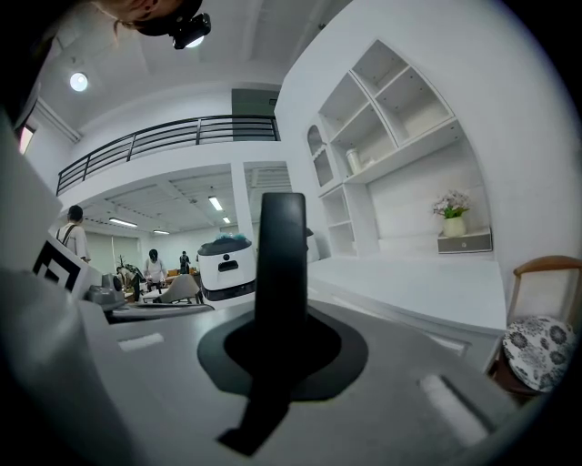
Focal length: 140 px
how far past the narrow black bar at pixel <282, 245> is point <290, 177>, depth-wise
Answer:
2190 mm
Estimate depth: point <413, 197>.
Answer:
616 mm
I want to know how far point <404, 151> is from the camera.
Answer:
459 mm
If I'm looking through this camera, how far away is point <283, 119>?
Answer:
2085 mm
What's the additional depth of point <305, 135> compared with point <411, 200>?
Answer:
451 mm
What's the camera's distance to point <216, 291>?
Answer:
991 mm
